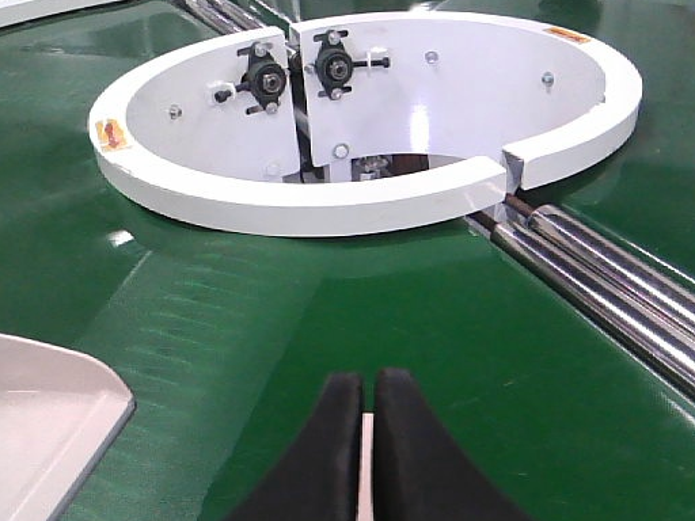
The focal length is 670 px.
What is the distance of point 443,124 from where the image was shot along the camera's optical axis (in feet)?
3.573

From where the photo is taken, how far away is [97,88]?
3.110 ft

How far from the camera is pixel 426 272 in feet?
1.765

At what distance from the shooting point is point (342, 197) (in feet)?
1.877

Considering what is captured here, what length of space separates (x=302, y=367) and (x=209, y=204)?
0.658 feet

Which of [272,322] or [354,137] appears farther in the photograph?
[354,137]

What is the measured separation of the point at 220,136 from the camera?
0.987 metres

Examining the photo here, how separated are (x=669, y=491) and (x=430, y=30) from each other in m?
0.829

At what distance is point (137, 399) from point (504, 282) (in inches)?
11.00

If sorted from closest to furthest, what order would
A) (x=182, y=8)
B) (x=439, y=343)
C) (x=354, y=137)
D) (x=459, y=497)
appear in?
1. (x=459, y=497)
2. (x=439, y=343)
3. (x=354, y=137)
4. (x=182, y=8)

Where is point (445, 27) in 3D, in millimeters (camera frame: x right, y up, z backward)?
(151, 357, -1024)

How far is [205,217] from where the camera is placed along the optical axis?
600 millimetres

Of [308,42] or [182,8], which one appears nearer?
[308,42]

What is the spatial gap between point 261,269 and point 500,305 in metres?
0.195

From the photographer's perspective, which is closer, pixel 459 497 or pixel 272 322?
pixel 459 497

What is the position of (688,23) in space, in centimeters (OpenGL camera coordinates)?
(55.0, 38.2, -107.1)

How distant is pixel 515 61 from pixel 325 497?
0.985m

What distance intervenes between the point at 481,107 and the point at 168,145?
48.0 cm

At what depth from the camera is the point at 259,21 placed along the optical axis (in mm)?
1241

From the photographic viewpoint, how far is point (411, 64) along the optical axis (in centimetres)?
106.2

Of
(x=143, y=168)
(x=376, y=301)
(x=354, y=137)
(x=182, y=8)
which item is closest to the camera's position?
(x=376, y=301)

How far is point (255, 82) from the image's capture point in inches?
38.91

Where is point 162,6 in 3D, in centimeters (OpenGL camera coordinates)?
(-36.5, 50.4, -134.2)
